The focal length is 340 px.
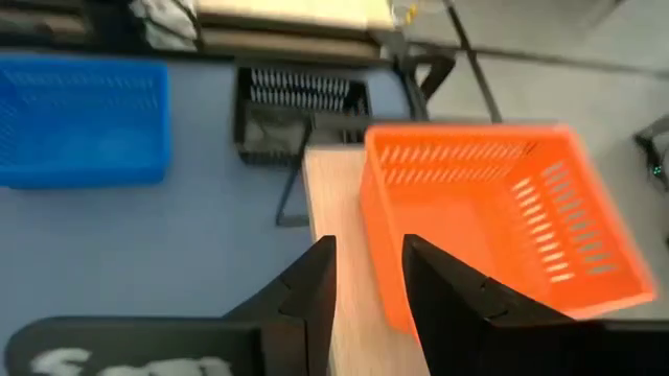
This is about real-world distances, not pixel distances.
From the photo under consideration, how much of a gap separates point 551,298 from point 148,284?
1.035ft

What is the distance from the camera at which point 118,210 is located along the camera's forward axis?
0.311 metres

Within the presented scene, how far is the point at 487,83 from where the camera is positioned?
194.4 cm

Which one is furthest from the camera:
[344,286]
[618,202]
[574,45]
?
[574,45]

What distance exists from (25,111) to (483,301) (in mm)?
423

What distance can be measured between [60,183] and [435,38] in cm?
209.4

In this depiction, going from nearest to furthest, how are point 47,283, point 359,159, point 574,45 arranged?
point 359,159 < point 47,283 < point 574,45

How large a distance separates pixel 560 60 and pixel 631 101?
57.5cm

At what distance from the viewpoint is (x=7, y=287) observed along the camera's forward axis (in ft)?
0.868

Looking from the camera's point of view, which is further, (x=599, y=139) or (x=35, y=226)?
(x=599, y=139)

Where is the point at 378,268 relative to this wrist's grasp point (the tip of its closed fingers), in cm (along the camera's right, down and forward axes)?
(1.4, 2.6, 7.9)

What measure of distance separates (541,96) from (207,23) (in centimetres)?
218.0

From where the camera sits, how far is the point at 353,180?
0.217 meters

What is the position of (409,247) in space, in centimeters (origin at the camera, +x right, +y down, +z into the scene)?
(2.1, 1.6, 9.7)

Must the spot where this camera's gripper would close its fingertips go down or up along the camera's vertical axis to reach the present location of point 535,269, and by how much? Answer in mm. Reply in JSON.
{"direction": "down", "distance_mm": 39}

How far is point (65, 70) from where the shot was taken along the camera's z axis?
0.306 meters

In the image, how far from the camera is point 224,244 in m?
0.324

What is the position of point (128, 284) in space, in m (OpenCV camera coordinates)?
(-0.178, 0.082, 0.288)

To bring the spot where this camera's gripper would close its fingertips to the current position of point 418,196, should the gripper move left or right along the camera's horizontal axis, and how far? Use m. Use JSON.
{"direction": "right", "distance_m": 0.051}

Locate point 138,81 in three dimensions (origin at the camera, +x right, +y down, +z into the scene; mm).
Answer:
(-197, -107, 336)

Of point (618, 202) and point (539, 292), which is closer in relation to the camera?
point (539, 292)

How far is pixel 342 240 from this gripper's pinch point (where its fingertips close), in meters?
0.090

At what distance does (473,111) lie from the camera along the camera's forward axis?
1.801 metres

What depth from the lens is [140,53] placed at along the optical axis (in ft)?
1.264

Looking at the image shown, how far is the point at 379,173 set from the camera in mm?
179

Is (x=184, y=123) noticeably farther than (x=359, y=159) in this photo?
Yes

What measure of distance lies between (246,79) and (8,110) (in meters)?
0.217
